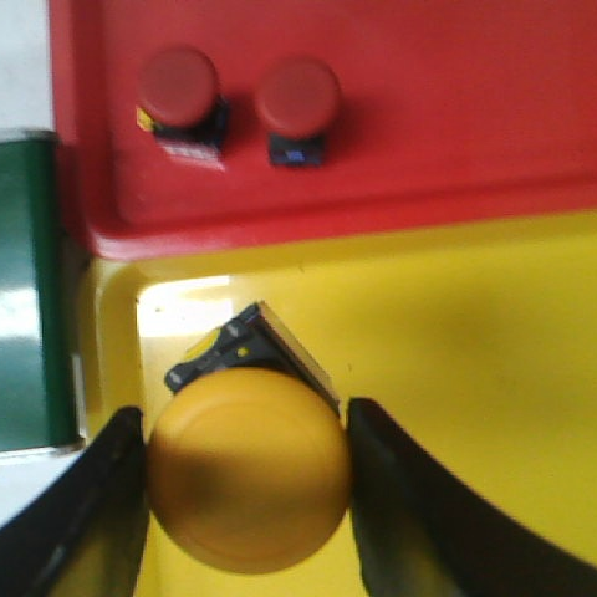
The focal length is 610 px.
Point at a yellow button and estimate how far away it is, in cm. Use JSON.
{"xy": [248, 468], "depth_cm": 10.0}
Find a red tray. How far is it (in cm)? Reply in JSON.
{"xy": [469, 112], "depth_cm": 33.8}
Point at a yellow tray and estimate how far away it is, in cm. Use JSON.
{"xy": [494, 373], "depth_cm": 33.0}
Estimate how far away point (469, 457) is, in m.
0.33
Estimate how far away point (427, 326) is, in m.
0.33
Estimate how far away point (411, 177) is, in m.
0.34
